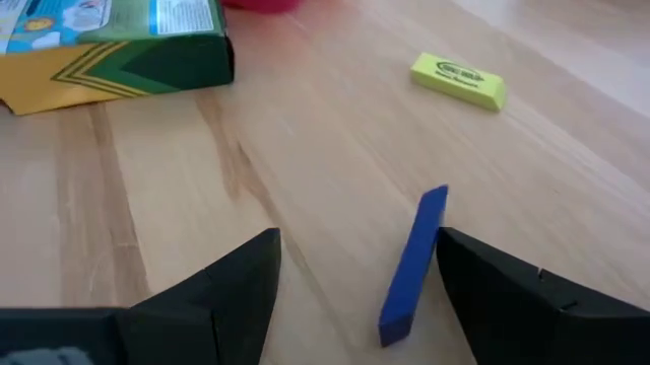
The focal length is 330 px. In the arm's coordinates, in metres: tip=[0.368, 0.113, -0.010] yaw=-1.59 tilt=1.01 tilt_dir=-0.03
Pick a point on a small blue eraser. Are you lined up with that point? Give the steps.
Small blue eraser: pixel (400, 304)
Going straight down, the gripper lands at: (356, 246)
Gap right in the picture ≈ 0.009 m
Gap up in the picture ≈ -0.024 m
Picture right, in the arm's axes = (cos(yaw), sin(yaw)) = (cos(-1.59), sin(-1.59)) = (-0.019, -1.000)
Picture up, in the arm's axes = (-sin(yaw), cos(yaw)) = (1.000, -0.019)
Move = gap right × picture right + gap up × picture up = 0.009 × (-0.019, -1.000) + (-0.024) × (1.000, -0.019) = (-0.024, -0.009) m
Goal = tip + move = (0.368, 0.113) + (-0.024, -0.009) = (0.344, 0.104) m
Distance to move = √((-0.024)² + (-0.009)²) = 0.026 m
Lined up (within 0.02 m)? 0.026 ≥ 0.02, so no
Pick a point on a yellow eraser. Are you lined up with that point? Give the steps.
Yellow eraser: pixel (477, 86)
Going straight down, the gripper lands at: (356, 246)
Gap right in the picture ≈ 0.065 m
Gap up in the picture ≈ 0.086 m
Picture right, in the arm's axes = (cos(yaw), sin(yaw)) = (cos(-1.59), sin(-1.59)) = (-0.019, -1.000)
Picture up, in the arm's axes = (-sin(yaw), cos(yaw)) = (1.000, -0.019)
Move = gap right × picture right + gap up × picture up = 0.065 × (-0.019, -1.000) + 0.086 × (1.000, -0.019) = (0.085, -0.067) m
Goal = tip + move = (0.368, 0.113) + (0.085, -0.067) = (0.453, 0.046) m
Distance to move = √(0.085² + (-0.067)²) = 0.108 m
Lined up (within 0.02 m)? 0.108 ≥ 0.02, so no
